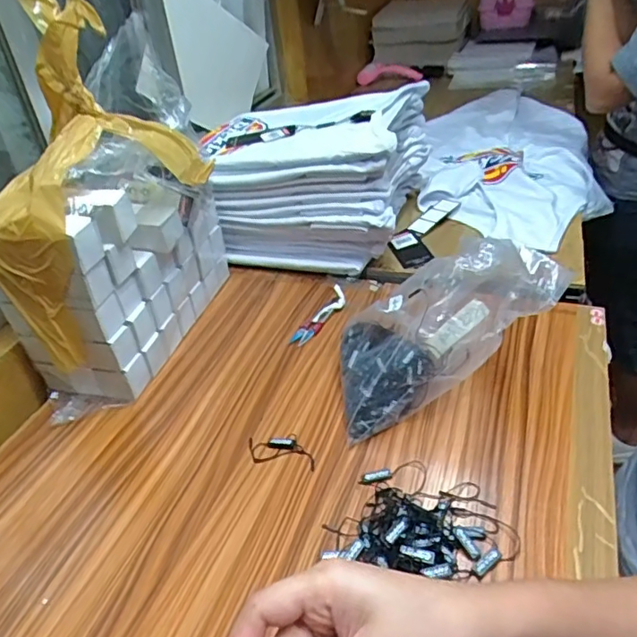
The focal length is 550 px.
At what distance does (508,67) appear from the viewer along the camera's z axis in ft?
5.11

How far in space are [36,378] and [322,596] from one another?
52.9 cm

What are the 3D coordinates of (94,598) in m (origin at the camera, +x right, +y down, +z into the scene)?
(-0.183, 0.229, 0.451)

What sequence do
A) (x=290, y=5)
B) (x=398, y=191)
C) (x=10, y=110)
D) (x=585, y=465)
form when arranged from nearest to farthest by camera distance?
(x=585, y=465)
(x=10, y=110)
(x=398, y=191)
(x=290, y=5)

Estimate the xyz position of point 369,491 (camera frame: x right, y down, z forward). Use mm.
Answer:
(47, 159, 508)

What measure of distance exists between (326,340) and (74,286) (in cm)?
29.7

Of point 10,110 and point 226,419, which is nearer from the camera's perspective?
point 226,419

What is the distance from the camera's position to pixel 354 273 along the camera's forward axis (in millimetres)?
791

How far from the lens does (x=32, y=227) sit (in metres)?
0.52

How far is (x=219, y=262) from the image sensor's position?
0.82m

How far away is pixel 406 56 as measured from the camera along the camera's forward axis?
1.64 metres

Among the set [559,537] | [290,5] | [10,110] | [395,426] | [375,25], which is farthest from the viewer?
[375,25]

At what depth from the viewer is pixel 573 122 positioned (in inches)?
47.32

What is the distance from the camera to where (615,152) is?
109.5 centimetres

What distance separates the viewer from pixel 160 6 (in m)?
0.92

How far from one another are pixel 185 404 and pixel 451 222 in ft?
1.69

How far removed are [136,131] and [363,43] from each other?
127.4 cm

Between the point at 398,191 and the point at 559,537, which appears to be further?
the point at 398,191

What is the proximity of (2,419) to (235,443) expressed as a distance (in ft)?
0.94

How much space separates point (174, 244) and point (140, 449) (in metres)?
0.25

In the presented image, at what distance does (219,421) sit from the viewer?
608 millimetres

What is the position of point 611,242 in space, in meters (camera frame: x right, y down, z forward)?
(0.597, -0.154, 1.128)

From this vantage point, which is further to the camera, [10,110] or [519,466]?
[10,110]
